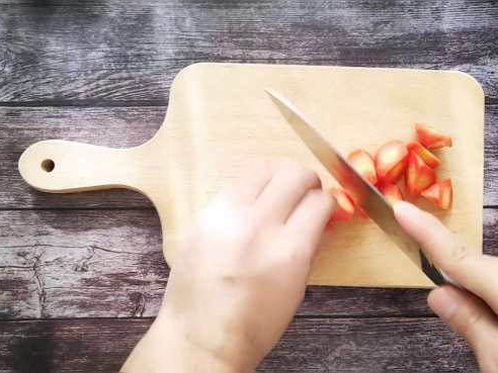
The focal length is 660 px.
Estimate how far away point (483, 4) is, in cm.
59.2
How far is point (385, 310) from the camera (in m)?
0.580
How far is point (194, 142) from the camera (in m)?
0.539
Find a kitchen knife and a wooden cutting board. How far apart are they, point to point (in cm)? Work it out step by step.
Kitchen knife: pixel (357, 188), depth ~ 49.5 cm
Wooden cutting board: pixel (257, 131), depth ~ 54.2 cm
Difference across the image ~ 9.1 cm
Depth difference = 54.2 - 49.5 = 4.7 cm
Total distance = sqrt(difference across the image**2 + depth difference**2) = sqrt(9.1**2 + 4.7**2) = 10.2 cm
